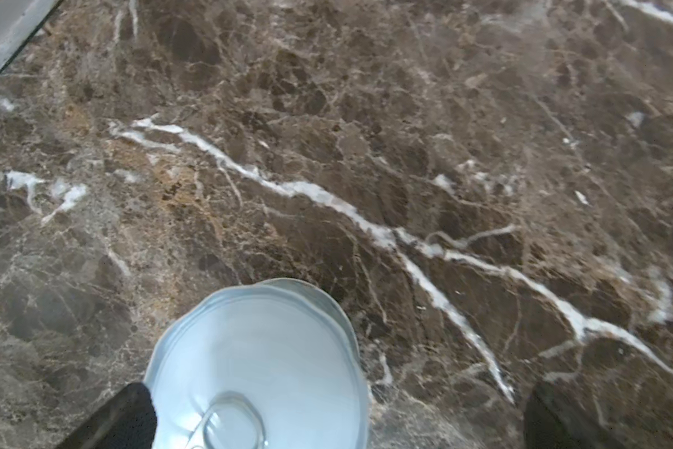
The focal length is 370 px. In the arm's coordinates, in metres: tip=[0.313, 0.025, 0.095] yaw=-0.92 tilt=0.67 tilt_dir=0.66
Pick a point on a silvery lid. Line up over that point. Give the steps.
Silvery lid: at (257, 385)
Spot straight below the gripper: (333, 381)
Offset right in the image ≈ -0.024 m
Offset up in the image ≈ -0.002 m
Image right, in the arm's axes = (cos(yaw), sin(yaw)) = (cos(-0.92), sin(-0.92)) = (0.606, -0.796)
Image up, in the arm's axes = (-sin(yaw), cos(yaw)) = (0.796, 0.606)
Move = offset right * image right + offset up * image up = -0.024 * (0.606, -0.796) + (-0.002) * (0.796, 0.606) = (-0.016, 0.018) m
Goal = tip + move = (0.313, 0.025) + (-0.016, 0.018) = (0.297, 0.043) m
Distance to move = sqrt((-0.016)^2 + 0.018^2) = 0.024 m
Lined up to begin with (within 0.02 m)? 0.024 >= 0.02, so no
